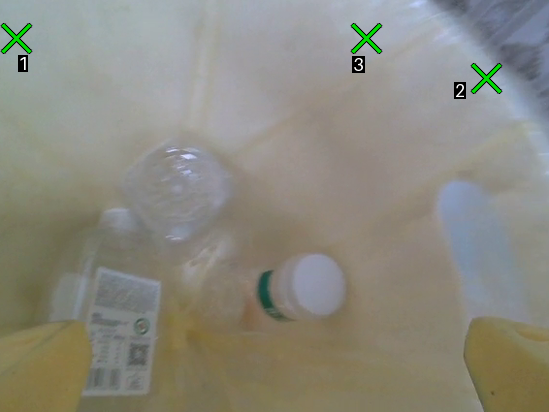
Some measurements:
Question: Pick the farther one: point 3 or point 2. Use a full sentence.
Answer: Of point 3 and point 2, the more distant from the viewpoint is point 3.

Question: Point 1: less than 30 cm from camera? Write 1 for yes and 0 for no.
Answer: 1

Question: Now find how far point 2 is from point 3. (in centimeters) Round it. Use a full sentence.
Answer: Taking depth into account, point 3 and point 2 are 5 cm apart.

